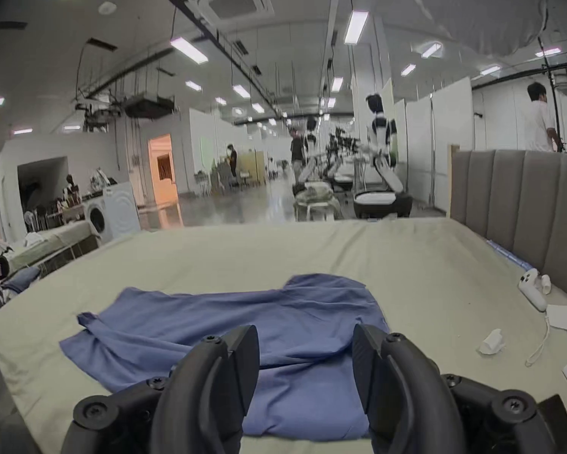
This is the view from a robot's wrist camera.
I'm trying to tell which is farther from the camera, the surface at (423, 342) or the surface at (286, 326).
the surface at (286, 326)
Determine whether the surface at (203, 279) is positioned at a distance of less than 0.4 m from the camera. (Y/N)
N
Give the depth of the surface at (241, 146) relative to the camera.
7.74 m
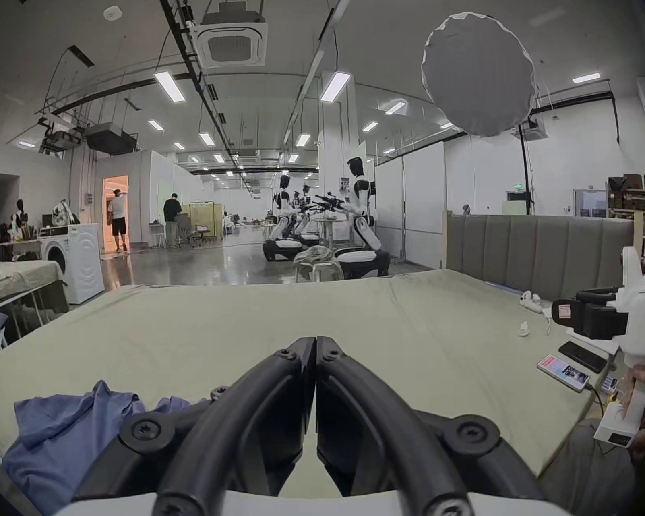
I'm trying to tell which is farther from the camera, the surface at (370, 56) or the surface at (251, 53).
the surface at (370, 56)
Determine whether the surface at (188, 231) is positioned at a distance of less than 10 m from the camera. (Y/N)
Y
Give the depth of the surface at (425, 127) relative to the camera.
8.22 m
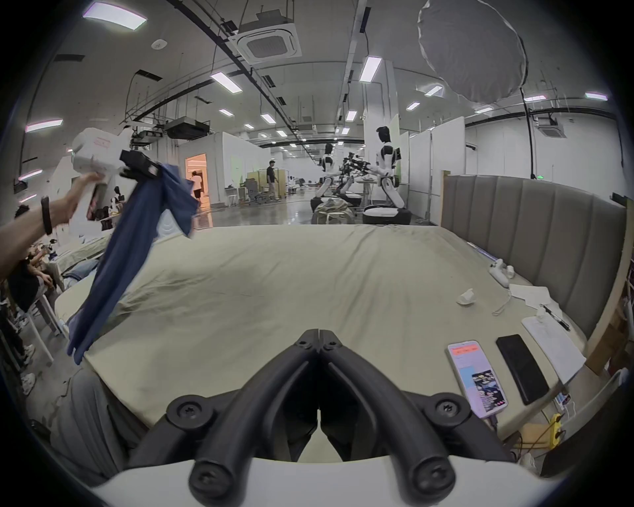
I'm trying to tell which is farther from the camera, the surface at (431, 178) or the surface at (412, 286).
the surface at (431, 178)
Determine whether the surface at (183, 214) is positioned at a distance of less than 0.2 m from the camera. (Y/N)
N
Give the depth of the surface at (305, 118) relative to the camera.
7.18 m
